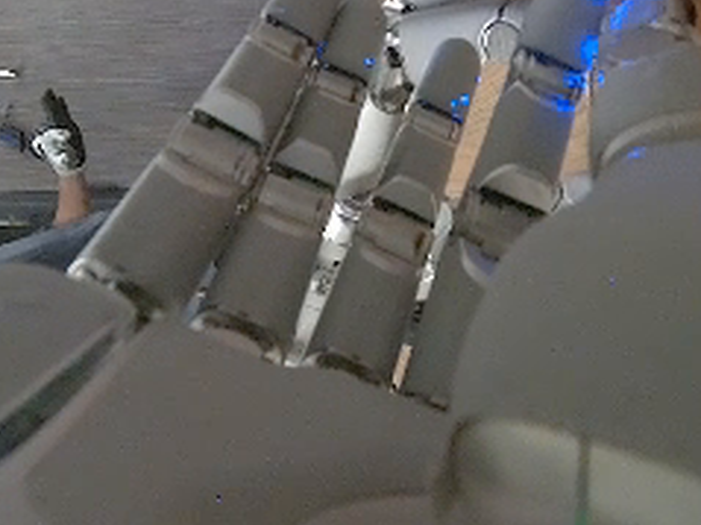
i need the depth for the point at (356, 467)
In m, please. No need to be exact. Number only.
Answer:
0.07
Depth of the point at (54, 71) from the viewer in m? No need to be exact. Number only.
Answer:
2.07
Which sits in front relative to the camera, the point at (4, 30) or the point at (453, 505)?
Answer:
point at (453, 505)
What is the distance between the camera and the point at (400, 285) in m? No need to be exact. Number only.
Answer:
0.14
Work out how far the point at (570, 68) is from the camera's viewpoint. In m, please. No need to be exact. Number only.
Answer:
0.13
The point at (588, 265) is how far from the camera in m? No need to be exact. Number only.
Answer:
0.06
